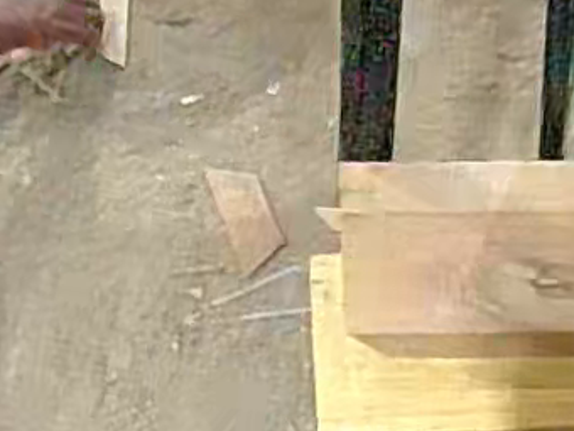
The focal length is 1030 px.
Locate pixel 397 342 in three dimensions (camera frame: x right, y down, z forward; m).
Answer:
(0.056, 0.064, 0.512)

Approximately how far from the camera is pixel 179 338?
3.425 feet

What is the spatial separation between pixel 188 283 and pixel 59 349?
146mm

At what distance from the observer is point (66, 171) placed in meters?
1.179

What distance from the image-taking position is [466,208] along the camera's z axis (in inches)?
21.86

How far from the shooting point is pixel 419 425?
50.4 centimetres

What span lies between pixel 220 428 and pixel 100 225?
0.924ft

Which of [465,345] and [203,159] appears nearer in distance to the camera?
[465,345]

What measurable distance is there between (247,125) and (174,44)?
15.3cm

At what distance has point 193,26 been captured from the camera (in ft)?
4.254

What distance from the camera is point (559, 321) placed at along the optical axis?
0.513 m

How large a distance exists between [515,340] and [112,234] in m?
0.689

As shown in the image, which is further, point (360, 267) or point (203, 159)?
point (203, 159)

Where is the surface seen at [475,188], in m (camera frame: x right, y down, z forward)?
(0.103, -0.015, 0.563)

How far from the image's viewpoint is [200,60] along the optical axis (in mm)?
1267

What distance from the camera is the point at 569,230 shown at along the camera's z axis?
543mm

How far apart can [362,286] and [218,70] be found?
0.773 meters

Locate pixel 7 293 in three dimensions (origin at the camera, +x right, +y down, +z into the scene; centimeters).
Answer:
(-28.6, 8.1, 108.0)

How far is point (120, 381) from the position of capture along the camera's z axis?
1.012 m

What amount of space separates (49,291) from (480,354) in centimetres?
66.1
